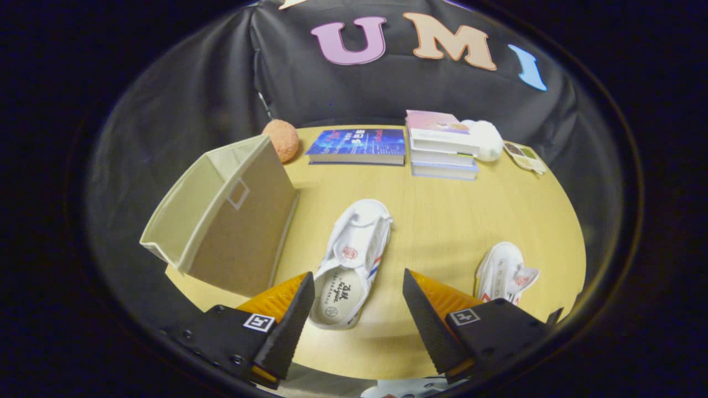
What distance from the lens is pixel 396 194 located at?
369 mm

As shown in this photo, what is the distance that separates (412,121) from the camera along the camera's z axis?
1.408ft

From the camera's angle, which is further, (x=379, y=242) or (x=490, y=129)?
(x=490, y=129)

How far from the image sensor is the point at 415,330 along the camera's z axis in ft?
0.615

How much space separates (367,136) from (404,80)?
0.387m

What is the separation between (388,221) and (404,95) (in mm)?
682

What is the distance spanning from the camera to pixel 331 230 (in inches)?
12.87

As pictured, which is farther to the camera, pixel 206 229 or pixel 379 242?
pixel 379 242

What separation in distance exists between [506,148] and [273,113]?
3.478 feet

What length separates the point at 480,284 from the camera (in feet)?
0.658

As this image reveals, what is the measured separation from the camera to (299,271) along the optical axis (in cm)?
27.7

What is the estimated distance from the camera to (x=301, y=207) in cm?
37.3

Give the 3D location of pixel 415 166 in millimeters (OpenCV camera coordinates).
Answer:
(134, -105, 398)

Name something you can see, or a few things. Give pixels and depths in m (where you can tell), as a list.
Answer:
- blue book (358, 146): 0.460 m
- orange ball (282, 139): 0.466 m
- small flat card (524, 156)
- wooden table (442, 221): 0.313 m
- beige fabric storage box (224, 215): 0.180 m

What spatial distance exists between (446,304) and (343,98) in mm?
872

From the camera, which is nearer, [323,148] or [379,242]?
[379,242]

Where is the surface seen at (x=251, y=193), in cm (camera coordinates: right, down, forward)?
(-15.8, -2.1, 23.6)

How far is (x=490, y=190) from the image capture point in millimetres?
350
